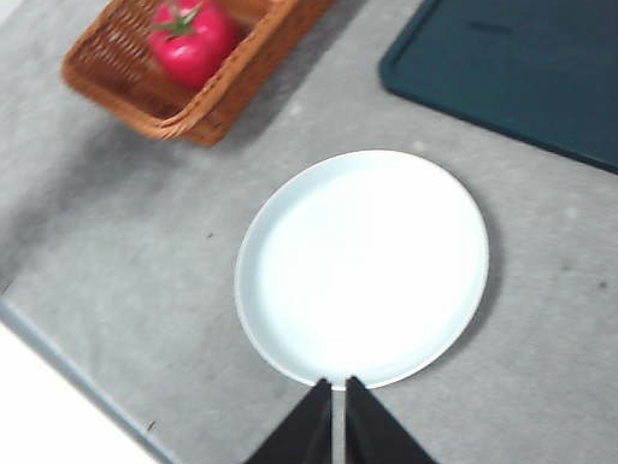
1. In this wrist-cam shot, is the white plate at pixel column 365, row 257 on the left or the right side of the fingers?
Right
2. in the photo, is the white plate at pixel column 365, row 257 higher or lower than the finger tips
Higher
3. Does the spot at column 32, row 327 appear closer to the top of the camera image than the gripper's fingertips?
Yes
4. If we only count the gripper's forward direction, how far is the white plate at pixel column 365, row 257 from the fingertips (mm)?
Approx. 273 mm
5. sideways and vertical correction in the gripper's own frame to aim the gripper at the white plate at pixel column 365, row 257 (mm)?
22 mm to the right and 68 mm down
